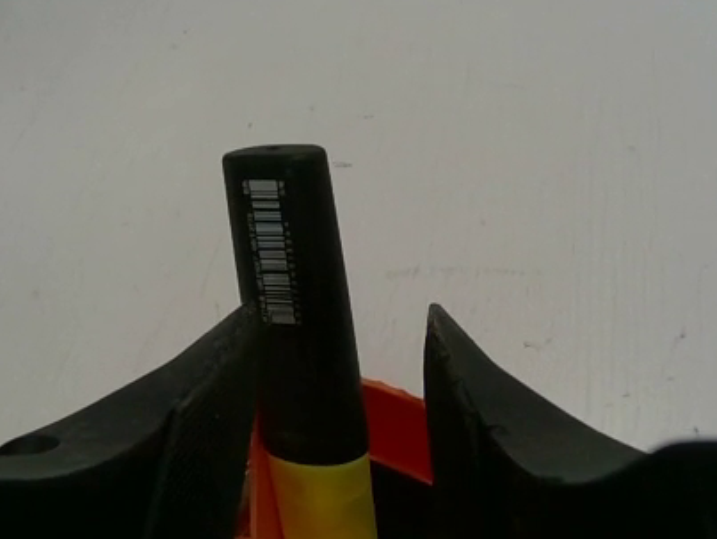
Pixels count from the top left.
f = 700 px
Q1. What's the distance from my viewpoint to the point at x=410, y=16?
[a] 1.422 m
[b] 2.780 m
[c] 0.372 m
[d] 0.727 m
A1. c

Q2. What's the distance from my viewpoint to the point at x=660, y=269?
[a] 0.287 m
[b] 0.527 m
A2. a

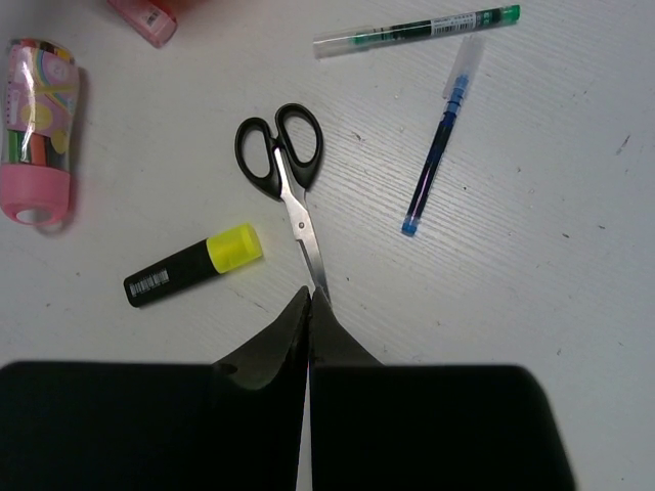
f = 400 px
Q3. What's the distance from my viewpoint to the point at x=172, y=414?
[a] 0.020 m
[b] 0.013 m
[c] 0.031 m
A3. c

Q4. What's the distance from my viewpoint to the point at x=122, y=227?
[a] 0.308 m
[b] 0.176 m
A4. a

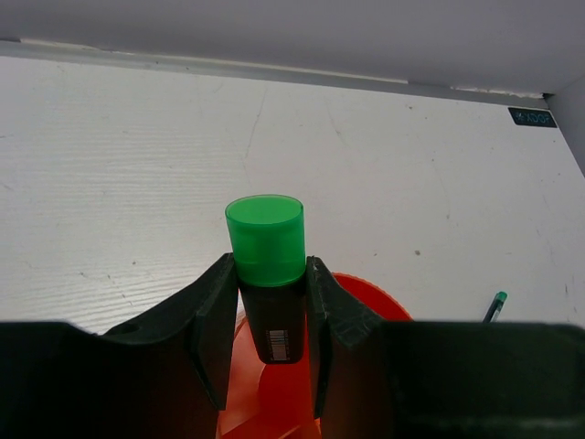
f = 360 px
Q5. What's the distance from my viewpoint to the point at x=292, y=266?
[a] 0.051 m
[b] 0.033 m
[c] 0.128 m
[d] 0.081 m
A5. c

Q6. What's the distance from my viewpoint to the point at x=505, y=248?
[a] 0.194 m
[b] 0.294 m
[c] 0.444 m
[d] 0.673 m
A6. c

